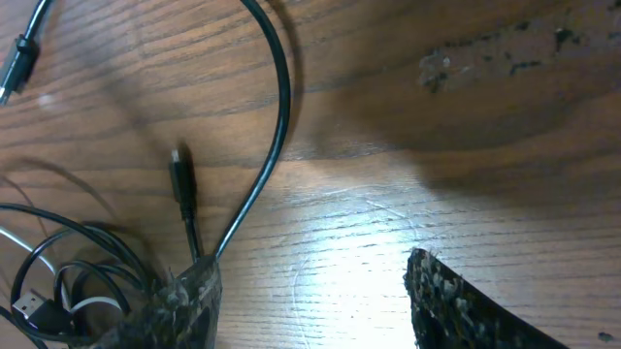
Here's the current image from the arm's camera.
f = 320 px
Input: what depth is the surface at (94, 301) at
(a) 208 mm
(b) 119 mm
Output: (a)
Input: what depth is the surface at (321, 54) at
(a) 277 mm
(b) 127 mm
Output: (b)
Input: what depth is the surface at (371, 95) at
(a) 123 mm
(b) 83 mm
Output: (a)
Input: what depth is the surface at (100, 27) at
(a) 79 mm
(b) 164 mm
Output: (b)
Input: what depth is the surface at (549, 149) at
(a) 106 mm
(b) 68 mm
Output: (a)
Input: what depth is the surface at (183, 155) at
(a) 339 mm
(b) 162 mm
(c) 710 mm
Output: (b)
